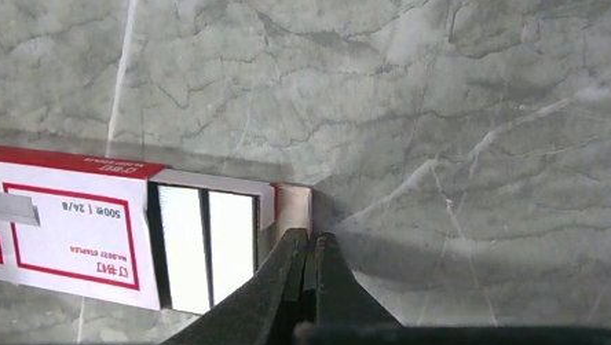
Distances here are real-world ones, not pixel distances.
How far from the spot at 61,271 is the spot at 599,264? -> Around 14.3 centimeters.
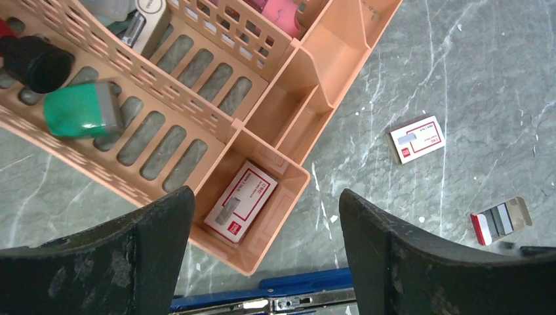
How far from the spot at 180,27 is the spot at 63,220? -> Around 20.9 centimeters.
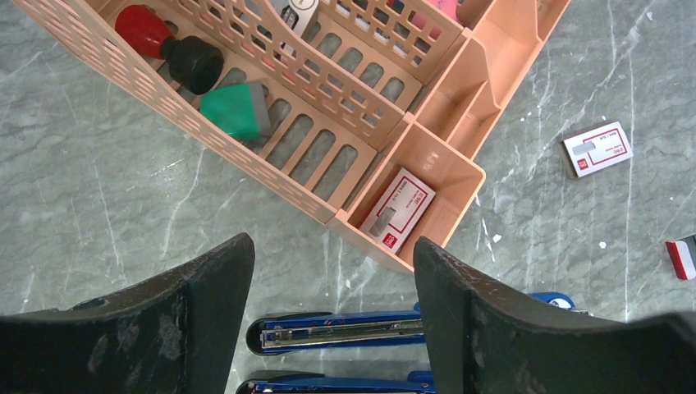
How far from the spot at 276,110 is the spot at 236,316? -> Around 22.2 centimeters.
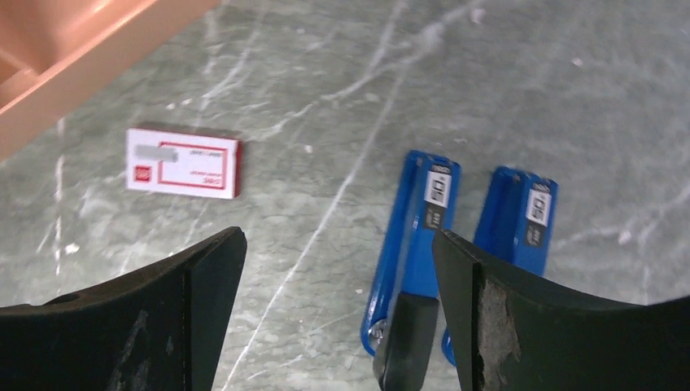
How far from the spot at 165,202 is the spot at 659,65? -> Around 35.2 centimeters.
